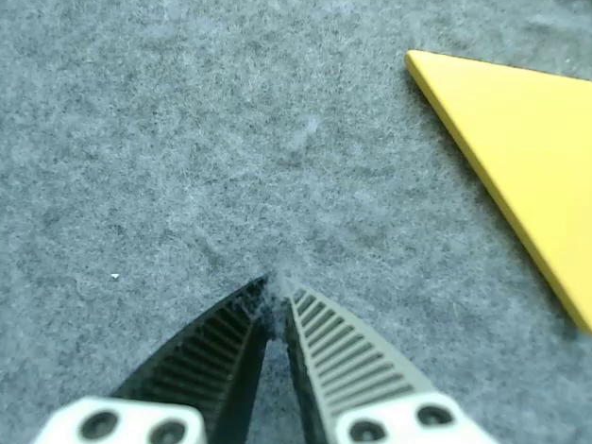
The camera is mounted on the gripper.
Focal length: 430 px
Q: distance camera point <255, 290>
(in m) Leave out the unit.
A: 0.123
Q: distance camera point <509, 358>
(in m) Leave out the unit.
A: 0.123
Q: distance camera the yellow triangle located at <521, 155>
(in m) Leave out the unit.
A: 0.121
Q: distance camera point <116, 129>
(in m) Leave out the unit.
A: 0.155
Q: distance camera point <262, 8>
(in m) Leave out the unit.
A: 0.148
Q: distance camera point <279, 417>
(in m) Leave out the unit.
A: 0.131
